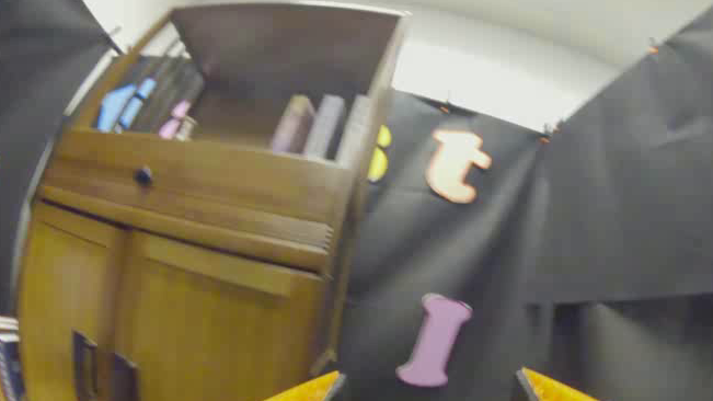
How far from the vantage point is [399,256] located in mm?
992

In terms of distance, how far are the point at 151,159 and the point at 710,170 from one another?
894mm

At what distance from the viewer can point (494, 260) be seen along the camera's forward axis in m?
1.021

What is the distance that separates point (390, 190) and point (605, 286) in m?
0.674

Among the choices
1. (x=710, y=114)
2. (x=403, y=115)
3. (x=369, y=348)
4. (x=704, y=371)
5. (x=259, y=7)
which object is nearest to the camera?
(x=704, y=371)

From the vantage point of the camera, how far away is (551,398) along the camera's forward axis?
0.093 meters

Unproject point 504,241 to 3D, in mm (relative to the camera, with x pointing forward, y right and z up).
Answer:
(1046, 472, -146)

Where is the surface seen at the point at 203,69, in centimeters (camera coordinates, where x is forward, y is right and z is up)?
(90.4, -46.9, 43.9)

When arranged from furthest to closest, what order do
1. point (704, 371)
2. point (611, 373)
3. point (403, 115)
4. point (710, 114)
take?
point (403, 115)
point (611, 373)
point (710, 114)
point (704, 371)

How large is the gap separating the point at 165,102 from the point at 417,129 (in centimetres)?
79.0

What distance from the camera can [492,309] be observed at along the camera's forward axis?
95.8 centimetres

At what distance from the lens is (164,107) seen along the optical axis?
0.827 metres

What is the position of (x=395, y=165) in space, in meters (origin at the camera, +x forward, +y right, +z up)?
(1.085, 0.120, 0.122)

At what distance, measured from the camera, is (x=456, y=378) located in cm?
87.7

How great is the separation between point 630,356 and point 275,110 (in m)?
1.102

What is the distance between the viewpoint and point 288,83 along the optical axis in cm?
91.1

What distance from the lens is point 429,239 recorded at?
102.0cm

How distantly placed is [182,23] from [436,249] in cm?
103.3

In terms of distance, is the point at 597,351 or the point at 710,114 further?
the point at 597,351

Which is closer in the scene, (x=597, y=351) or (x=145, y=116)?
(x=597, y=351)

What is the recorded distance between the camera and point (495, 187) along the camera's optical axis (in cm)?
109.3

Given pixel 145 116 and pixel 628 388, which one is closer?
pixel 628 388

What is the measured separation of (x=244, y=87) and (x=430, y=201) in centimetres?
69.0
